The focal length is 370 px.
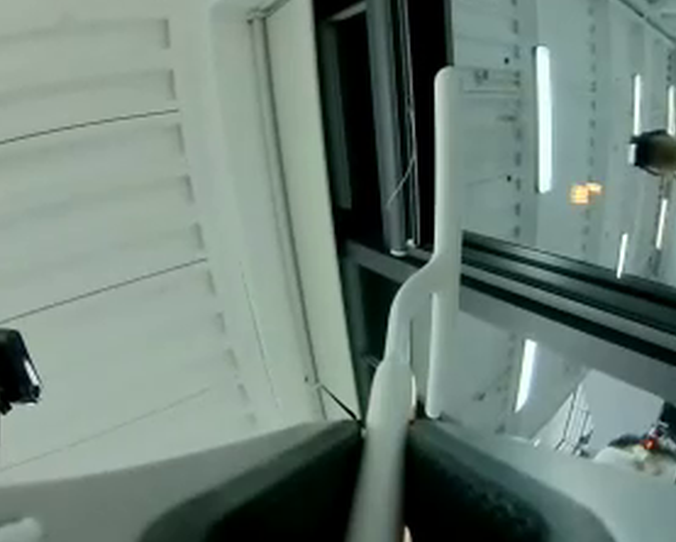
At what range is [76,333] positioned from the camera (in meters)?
1.53

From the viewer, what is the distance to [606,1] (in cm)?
293.3

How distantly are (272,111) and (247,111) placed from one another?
0.313 ft

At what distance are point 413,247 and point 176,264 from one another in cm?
119.2

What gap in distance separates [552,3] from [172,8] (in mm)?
3163

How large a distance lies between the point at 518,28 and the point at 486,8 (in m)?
0.45

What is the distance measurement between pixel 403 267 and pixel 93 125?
136.8 centimetres

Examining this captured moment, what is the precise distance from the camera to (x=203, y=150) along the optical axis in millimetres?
1495

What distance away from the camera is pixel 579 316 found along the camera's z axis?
0.62 meters

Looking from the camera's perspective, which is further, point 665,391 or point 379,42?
point 379,42

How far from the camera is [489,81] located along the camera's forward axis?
238.7cm

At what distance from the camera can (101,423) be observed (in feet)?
5.52

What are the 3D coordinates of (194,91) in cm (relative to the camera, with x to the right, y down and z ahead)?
(-60.2, -71.8, 138.4)

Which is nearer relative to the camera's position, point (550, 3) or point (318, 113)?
point (318, 113)

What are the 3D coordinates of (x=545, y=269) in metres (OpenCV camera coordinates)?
(0.472, 0.002, 0.765)

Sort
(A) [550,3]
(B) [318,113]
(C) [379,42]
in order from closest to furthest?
(C) [379,42] → (B) [318,113] → (A) [550,3]

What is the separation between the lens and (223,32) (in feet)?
3.97

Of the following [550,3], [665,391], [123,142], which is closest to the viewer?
[665,391]

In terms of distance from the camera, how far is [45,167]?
1.29 m

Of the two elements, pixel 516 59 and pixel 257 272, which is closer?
pixel 257 272

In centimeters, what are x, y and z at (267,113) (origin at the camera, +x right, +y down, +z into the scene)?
(-28.8, -61.4, 138.3)

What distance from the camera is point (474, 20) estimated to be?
2.16 meters

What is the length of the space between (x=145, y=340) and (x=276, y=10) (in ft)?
5.05
